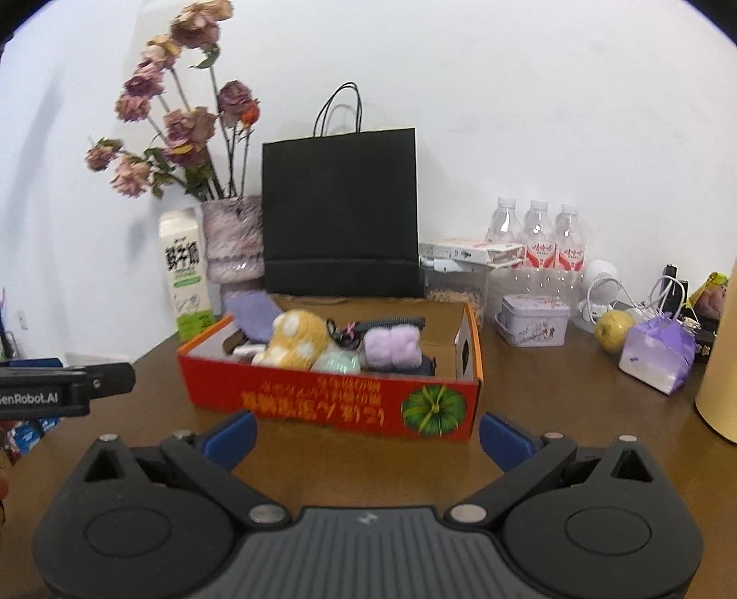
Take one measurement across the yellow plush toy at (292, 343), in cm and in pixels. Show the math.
True span ≈ 5.5 cm
Edges: (273, 333), (317, 357)
Apparent span = √((317 − 273)² + (357 − 333)²) = 50 px
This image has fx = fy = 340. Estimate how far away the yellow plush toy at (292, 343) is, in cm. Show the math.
Distance = focal length × true span ÷ apparent span = 340 × 5.5 ÷ 50 = 37.4 cm
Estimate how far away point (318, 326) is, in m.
0.368
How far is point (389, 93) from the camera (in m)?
0.504
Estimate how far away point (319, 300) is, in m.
0.531
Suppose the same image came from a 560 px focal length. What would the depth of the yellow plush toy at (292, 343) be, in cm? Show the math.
Distance = focal length × true span ÷ apparent span = 560 × 5.5 ÷ 50 = 61.6 cm
